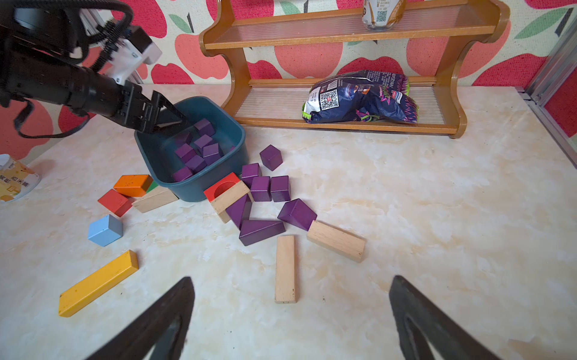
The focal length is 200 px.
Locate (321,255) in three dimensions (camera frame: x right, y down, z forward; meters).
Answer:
(0.044, 0.103, 0.276)

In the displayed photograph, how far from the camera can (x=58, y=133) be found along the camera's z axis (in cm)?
56.7

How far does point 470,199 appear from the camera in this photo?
298mm

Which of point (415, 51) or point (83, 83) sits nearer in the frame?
point (83, 83)

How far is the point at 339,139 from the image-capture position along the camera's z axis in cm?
41.4

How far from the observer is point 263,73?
633 millimetres

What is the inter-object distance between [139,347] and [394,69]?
0.631 m

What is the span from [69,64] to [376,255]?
1.484ft

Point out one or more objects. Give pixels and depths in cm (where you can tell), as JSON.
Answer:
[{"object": "teal storage bin", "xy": [194, 190], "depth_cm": 33.1}, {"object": "paper cup", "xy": [12, 184]}]

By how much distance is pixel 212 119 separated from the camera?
0.477 m

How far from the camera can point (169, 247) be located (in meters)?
0.313

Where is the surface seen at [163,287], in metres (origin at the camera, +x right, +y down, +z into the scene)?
(-0.173, 0.146, 0.276)

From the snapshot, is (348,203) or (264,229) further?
(348,203)

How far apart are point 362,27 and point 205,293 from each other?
45.8 cm

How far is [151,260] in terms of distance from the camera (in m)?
0.303

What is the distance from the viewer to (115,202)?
1.198ft

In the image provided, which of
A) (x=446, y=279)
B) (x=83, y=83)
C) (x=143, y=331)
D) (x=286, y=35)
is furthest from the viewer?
(x=286, y=35)

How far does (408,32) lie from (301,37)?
0.549 ft
